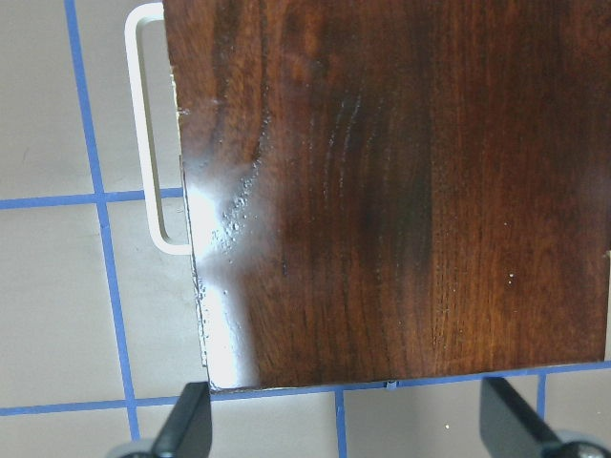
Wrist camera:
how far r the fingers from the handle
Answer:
~9.4 inches
